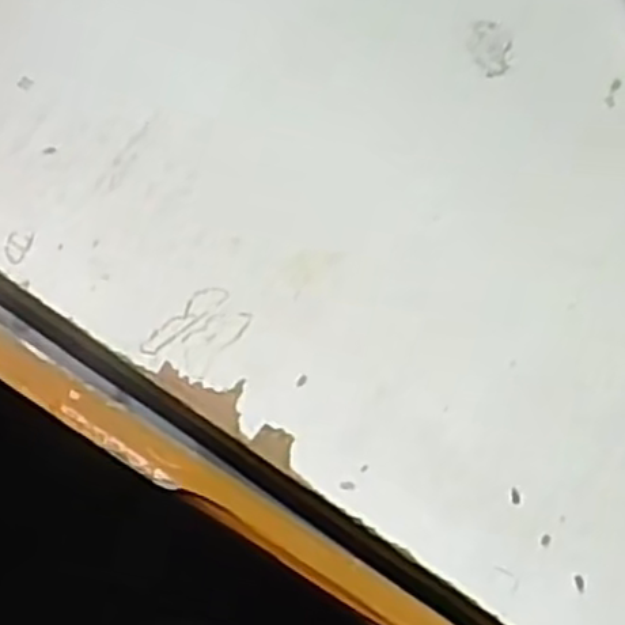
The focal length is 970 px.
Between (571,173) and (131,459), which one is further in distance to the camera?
(571,173)

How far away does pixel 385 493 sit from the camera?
16.59 inches

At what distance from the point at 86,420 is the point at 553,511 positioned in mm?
214

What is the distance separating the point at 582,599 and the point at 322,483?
0.383ft

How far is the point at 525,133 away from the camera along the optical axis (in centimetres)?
52.4

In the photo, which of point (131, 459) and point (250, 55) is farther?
point (250, 55)

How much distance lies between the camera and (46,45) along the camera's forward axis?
0.52 m

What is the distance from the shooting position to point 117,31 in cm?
52.3

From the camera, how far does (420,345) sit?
458 millimetres

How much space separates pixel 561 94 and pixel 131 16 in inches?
9.22

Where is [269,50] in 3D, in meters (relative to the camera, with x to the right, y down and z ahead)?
(-0.024, -0.139, 0.528)

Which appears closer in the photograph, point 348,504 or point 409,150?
point 348,504

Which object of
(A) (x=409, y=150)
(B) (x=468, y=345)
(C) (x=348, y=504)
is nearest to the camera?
(C) (x=348, y=504)

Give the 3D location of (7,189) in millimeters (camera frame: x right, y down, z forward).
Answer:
(-150, -61, 471)

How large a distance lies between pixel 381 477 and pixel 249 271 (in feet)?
0.38

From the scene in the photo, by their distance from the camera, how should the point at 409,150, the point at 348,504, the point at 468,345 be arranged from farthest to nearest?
1. the point at 409,150
2. the point at 468,345
3. the point at 348,504

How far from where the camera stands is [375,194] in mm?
494

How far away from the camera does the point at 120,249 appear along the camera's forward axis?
46.2 cm

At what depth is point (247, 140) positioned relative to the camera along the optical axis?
0.50 m

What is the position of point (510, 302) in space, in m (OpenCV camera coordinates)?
(0.093, -0.004, 0.474)

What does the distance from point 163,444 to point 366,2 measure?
0.27 meters

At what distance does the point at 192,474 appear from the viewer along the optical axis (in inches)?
17.50

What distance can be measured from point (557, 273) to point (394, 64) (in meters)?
0.14
